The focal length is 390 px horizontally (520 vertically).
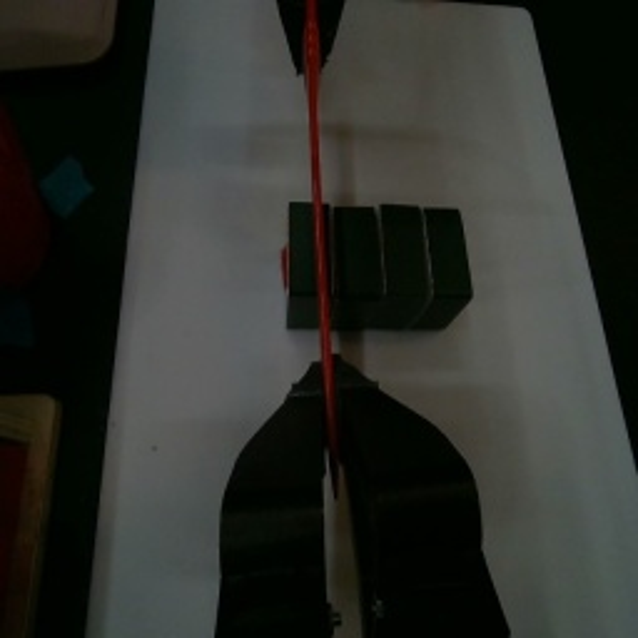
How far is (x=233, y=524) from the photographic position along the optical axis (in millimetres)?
71

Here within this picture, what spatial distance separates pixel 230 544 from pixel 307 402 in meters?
0.043

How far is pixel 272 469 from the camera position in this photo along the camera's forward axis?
80 millimetres

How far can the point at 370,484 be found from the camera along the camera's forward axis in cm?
7.8

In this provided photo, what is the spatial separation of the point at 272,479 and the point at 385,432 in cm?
2.8

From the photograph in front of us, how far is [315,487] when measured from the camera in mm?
75

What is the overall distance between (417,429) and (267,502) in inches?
1.49

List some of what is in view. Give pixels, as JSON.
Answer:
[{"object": "knife", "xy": [312, 153]}]

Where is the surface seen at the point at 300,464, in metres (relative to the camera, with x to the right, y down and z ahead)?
(-0.004, 0.022, 0.082)

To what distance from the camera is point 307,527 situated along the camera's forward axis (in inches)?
2.78

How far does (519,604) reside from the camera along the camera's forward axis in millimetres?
177

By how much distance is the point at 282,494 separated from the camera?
0.241 ft

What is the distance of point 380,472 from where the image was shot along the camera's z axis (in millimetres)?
78

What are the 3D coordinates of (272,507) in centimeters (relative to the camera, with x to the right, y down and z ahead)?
(-0.9, 2.5, 7.2)
